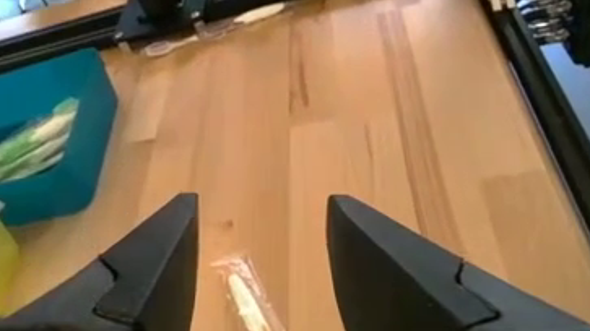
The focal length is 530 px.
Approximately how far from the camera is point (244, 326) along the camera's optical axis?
0.372 metres

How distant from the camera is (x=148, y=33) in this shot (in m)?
0.632

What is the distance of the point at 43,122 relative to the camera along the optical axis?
1.820 ft

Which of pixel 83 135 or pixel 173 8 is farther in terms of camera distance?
pixel 173 8

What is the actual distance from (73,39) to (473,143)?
538mm

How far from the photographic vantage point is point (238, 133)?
0.501 metres

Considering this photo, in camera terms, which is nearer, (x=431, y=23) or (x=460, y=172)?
(x=460, y=172)

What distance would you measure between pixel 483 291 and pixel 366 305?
0.022 metres

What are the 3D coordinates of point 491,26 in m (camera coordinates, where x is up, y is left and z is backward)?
(0.131, -0.182, -0.517)

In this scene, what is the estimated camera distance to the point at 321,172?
44.6cm

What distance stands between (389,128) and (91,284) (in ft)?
1.352

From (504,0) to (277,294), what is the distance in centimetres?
34.8

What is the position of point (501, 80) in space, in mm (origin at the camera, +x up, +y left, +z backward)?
(73, -171, -468)

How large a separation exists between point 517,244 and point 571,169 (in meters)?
0.070

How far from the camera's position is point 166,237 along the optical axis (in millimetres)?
81

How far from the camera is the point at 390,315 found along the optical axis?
81mm

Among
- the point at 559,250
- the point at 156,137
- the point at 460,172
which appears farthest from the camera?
the point at 156,137

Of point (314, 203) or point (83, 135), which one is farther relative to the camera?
point (83, 135)

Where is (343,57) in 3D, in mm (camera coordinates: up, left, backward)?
(109, -47, -534)

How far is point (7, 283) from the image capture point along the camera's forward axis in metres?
0.439

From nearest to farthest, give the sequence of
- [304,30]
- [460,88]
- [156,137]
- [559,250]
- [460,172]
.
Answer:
[559,250] < [460,172] < [460,88] < [156,137] < [304,30]

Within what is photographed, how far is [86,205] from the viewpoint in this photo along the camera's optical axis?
0.487 m

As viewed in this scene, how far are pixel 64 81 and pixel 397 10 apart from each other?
1.236 ft
